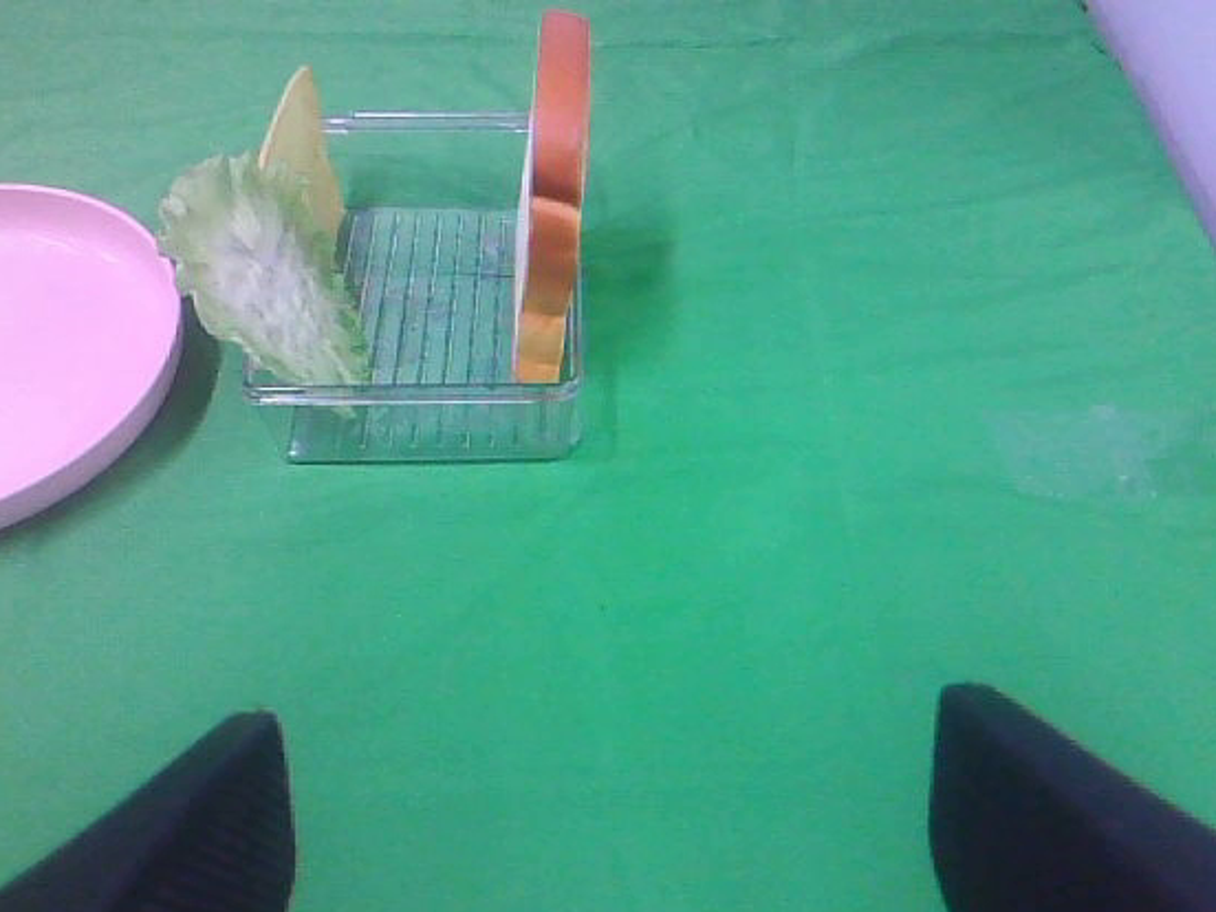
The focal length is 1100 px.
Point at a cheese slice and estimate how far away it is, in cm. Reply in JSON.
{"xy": [558, 137], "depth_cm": 39.9}
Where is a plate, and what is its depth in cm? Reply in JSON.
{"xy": [34, 298], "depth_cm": 50.5}
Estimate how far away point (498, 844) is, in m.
0.35
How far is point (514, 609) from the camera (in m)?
0.41
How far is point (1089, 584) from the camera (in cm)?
42.1
